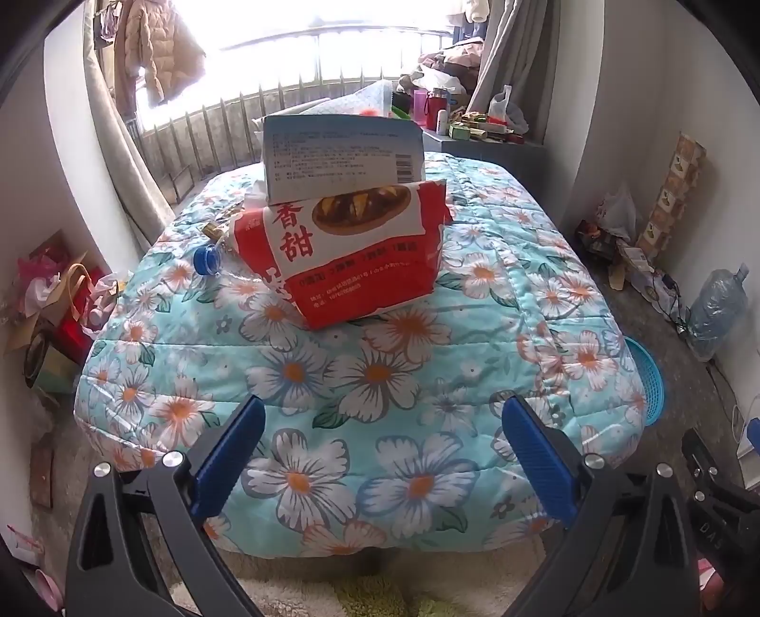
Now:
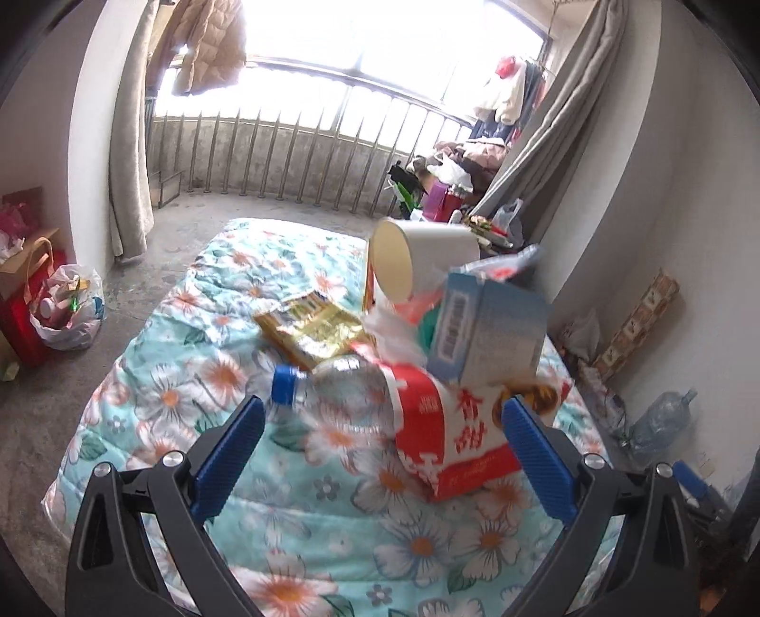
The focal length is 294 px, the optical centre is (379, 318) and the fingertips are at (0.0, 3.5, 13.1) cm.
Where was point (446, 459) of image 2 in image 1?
[282, 269]
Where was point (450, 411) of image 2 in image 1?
[269, 223]
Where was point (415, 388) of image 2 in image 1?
[247, 216]
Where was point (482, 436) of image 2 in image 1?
[310, 240]
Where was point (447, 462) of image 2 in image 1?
[286, 273]
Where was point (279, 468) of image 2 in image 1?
[196, 316]
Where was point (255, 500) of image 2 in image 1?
[178, 343]
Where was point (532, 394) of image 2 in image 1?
[366, 193]
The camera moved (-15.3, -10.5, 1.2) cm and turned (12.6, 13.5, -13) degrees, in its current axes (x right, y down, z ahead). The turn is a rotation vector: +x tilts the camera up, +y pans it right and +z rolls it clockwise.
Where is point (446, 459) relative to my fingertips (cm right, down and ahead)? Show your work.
Same point in image 1: (282, 269)
Lens distortion: significant, but it mostly cancels in the depth
With the camera's turn undone = (282, 269) rotated by (-12.6, -13.5, 13) degrees = (209, 301)
Parallax in x = 209 - 446 = -237 px
Pixels from centre = 209 - 379 = -170 px
Depth = (focal length × move right - pixels from centre × move ahead) / parallax = (294 × (-15.3) - (-170) × 1.2) / (-237) = (-4498.2 - (-204)) / (-237) = -4294.2 / (-237) = 18.1 cm
Right of the camera ≈ 4.5 cm
Down from the camera ≈ 9.7 cm
Offset = (right, down, depth) - fingertips = (4.5, 9.7, 18.1) - (0.0, 3.5, 13.1) = (4.5, 6.2, 5.0) cm
Between the fingers? no
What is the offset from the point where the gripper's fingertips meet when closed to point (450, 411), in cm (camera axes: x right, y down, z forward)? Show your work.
Same point in image 1: (269, 223)
Lens distortion: small
With the camera's turn undone = (269, 223) rotated by (-12.6, -13.5, 13) degrees = (210, 252)
Parallax in x = 210 - 450 = -240 px
Pixels from centre = 210 - 379 = -169 px
Depth = (focal length × move right - pixels from centre × move ahead) / parallax = (294 × (-15.3) - (-169) × 1.2) / (-240) = (-4498.2 - (-202.8)) / (-240) = -4295.4 / (-240) = 17.9 cm
Right of the camera ≈ 4.6 cm
Down from the camera ≈ 6.0 cm
Offset = (right, down, depth) - fingertips = (4.6, 6.0, 17.9) - (0.0, 3.5, 13.1) = (4.6, 2.5, 4.8) cm
Between the fingers? no
